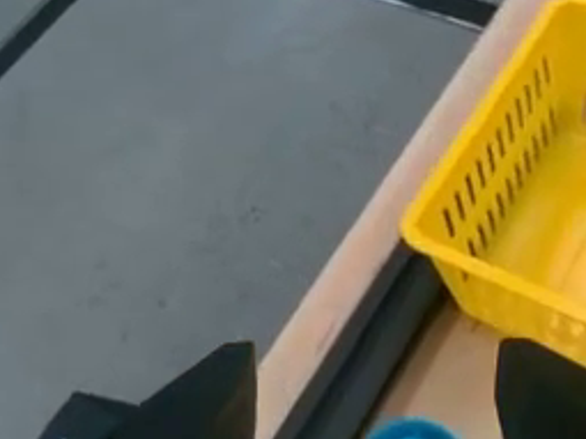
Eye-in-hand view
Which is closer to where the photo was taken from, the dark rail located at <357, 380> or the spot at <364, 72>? When the dark rail located at <357, 380> and the spot at <364, 72> are compared by distance to the camera, the closer is the dark rail located at <357, 380>.
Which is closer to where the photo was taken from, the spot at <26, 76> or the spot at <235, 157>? When the spot at <26, 76> and the spot at <235, 157> are compared by distance to the camera, the closer is the spot at <235, 157>.
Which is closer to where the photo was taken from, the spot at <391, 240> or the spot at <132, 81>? When the spot at <391, 240> and the spot at <132, 81> are compared by distance to the camera, the closer is the spot at <391, 240>.
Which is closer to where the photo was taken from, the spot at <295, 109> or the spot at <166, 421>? When the spot at <295, 109> and the spot at <166, 421> are compared by distance to the camera, the closer is the spot at <166, 421>.
